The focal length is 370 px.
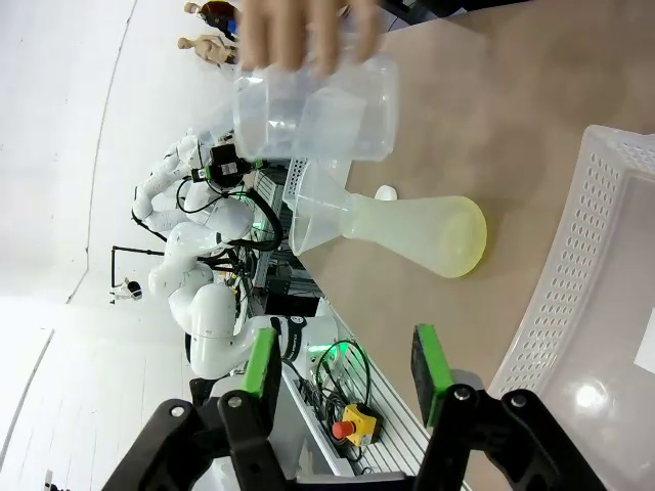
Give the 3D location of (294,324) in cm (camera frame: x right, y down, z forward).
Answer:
(-9.3, 19.0, 96.8)

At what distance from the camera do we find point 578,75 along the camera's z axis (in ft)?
1.00

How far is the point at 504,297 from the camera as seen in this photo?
1.263 ft

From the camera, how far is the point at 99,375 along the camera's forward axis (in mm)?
2786

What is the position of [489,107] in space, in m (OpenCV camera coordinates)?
(0.214, -0.194, 0.434)

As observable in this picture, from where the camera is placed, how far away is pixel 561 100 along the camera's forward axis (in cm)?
33.0

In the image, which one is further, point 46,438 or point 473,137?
point 46,438

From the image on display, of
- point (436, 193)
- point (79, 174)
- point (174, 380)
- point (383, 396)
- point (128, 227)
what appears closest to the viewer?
point (436, 193)

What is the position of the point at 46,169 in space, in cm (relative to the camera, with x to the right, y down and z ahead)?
(-357.8, -106.7, 361.8)

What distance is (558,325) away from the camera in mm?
287

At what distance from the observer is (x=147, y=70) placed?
3.77m

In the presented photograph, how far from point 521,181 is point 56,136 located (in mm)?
4989

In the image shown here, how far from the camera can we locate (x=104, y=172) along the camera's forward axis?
404.4 centimetres

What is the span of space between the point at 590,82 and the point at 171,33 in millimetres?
4794

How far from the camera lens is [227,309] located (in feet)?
2.93

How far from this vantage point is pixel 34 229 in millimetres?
3798

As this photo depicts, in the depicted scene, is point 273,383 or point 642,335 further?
point 642,335

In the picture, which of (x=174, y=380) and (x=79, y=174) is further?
(x=79, y=174)

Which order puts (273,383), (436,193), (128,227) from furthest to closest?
(128,227) → (436,193) → (273,383)

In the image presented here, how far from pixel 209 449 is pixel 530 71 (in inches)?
19.16

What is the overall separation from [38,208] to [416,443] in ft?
16.79

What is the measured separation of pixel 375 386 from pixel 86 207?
185.26 inches

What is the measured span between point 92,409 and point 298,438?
2.41 metres
